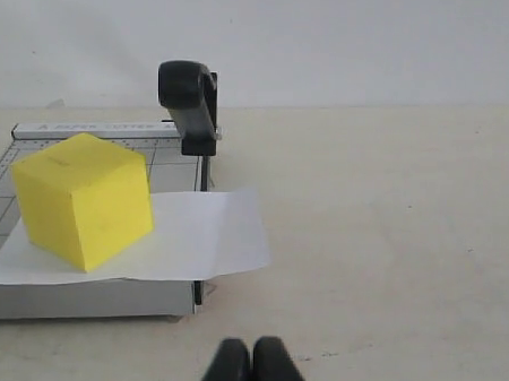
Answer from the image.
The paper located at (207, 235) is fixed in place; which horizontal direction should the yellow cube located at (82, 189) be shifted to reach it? right
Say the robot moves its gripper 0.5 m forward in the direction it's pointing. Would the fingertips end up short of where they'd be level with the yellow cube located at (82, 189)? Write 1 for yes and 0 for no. 0
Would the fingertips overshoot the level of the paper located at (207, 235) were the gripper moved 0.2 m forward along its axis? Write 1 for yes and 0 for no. 0
